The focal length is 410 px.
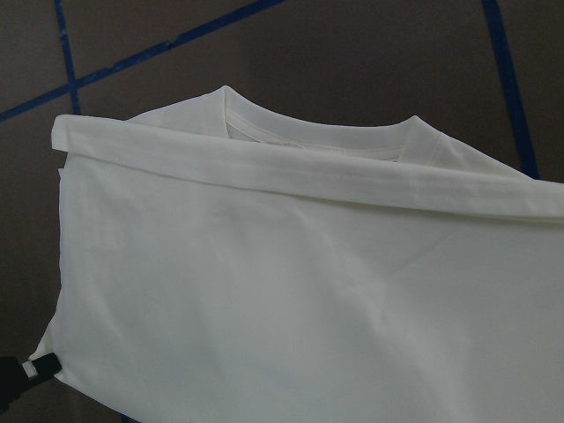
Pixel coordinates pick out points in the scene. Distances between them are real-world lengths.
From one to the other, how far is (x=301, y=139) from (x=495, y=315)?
196 millimetres

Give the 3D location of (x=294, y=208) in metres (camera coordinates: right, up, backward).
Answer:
(0.010, 0.001, -0.339)

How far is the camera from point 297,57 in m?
0.341

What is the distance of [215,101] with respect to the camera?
363 mm

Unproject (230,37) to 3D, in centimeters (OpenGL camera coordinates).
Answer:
(-4.7, 15.4, -36.2)

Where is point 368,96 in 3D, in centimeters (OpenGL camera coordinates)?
(6.7, 9.0, -32.1)

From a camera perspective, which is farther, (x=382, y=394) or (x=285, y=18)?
(x=285, y=18)

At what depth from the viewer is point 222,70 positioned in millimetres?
365

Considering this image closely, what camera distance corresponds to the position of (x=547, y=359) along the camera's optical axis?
0.276m

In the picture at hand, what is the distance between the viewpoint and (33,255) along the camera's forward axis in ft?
1.472

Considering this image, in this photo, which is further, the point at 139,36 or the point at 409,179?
the point at 139,36

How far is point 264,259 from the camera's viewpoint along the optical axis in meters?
0.348

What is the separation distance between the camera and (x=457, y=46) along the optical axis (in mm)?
298

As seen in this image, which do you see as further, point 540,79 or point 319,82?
point 319,82

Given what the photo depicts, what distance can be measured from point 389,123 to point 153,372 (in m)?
0.305

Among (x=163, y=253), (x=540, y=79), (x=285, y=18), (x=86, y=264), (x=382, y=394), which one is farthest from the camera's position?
(x=86, y=264)

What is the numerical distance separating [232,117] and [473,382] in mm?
282

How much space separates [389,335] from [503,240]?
10.8cm

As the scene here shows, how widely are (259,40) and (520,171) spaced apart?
0.759 ft

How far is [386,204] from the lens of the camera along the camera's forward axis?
1.025 ft

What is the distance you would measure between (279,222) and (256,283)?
56mm

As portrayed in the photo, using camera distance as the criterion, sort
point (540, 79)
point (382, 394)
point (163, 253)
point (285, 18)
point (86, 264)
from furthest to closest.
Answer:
point (86, 264)
point (163, 253)
point (285, 18)
point (382, 394)
point (540, 79)

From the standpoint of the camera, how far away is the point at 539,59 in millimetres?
280
